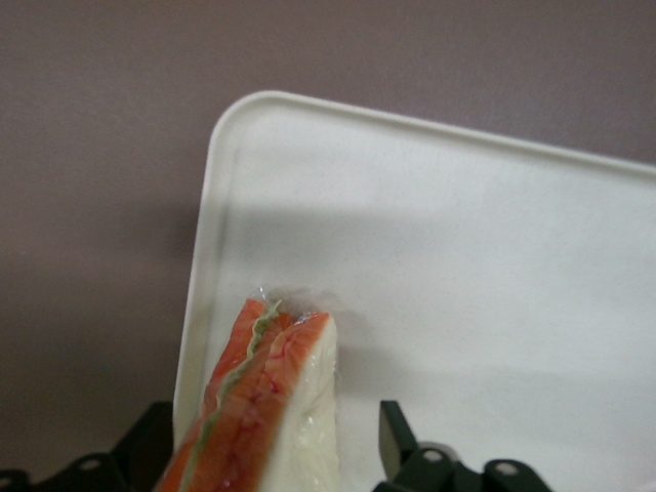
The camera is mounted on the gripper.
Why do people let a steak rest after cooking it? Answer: Resting helps the meat keep more of its juices when it is cut.
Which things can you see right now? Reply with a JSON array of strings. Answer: ["off-white tray", "orange and white item in clear plastic wrap", "black gripper fingers", "brownish-grey surface"]
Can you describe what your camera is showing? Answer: My black gripper fingers are at the bottom edge, near an orange and white item in clear plastic that lies in the corner of an off-white tray with rounded corners.
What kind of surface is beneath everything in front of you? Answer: It is a plain, brownish-grey surface.
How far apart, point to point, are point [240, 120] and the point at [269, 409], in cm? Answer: About 15.4 cm.
